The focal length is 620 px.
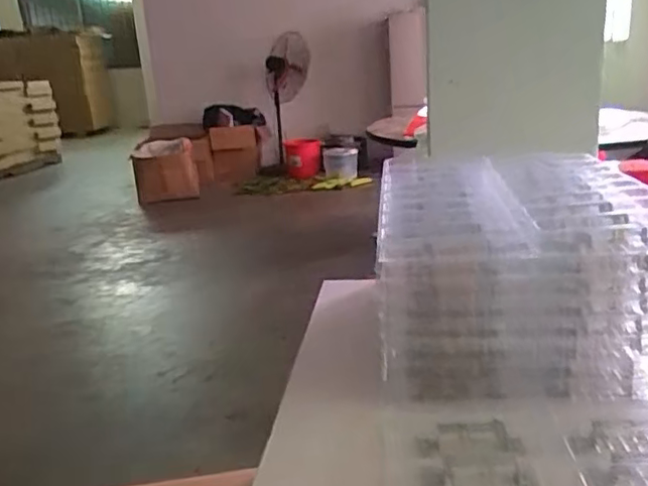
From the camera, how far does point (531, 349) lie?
68.0cm

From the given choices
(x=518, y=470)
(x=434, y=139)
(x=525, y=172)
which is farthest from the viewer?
(x=434, y=139)

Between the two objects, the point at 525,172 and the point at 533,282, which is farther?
the point at 525,172

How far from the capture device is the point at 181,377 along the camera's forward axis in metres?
2.521

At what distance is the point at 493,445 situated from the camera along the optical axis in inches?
23.74

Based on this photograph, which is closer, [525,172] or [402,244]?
[402,244]

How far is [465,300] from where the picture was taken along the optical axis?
0.669m

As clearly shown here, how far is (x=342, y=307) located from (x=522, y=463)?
1.638 feet

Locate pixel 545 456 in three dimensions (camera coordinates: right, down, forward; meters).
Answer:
(0.217, 0.209, 0.594)

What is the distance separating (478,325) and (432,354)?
0.199 feet

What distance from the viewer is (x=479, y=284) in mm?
667

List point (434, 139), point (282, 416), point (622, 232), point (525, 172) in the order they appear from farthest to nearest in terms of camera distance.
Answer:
point (434, 139)
point (525, 172)
point (282, 416)
point (622, 232)

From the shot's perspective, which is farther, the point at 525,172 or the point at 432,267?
the point at 525,172

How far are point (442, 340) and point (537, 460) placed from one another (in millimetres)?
161

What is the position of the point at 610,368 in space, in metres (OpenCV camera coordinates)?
(0.326, 0.143, 0.687)

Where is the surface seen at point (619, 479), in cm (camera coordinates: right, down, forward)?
(27.3, 21.9, 55.7)

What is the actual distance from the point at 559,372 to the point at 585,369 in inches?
1.13

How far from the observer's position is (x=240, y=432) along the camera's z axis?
7.373 ft

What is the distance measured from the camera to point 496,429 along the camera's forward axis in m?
0.628

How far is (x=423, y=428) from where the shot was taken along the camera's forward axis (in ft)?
2.197

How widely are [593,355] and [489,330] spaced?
0.124 m

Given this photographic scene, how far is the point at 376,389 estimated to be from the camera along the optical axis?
28.89 inches

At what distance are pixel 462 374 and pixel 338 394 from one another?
0.153 meters
